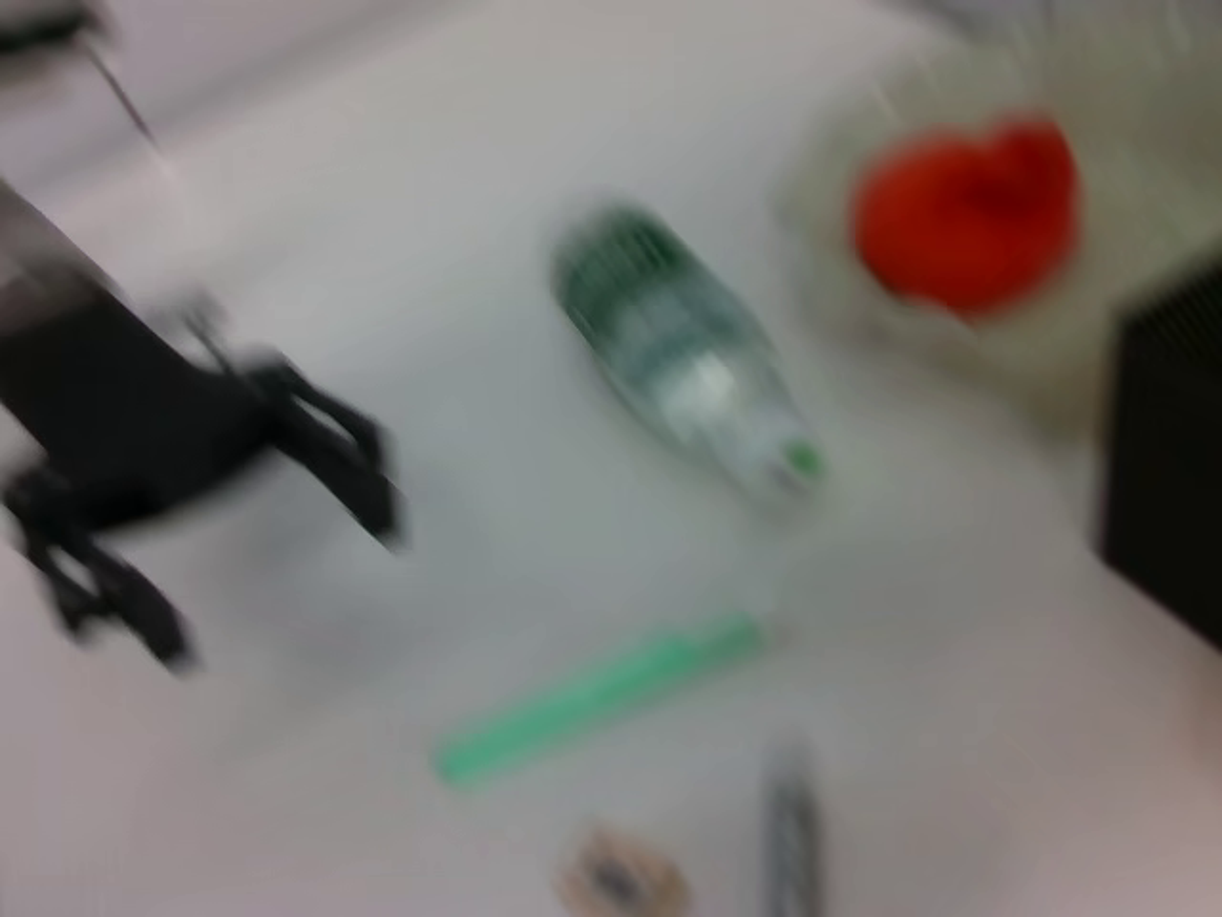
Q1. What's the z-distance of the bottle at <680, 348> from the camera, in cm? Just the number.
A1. 42.8

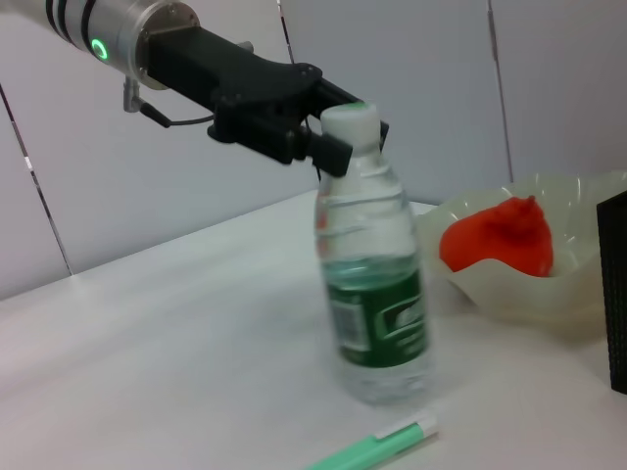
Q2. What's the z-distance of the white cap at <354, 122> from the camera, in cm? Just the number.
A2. 32.4

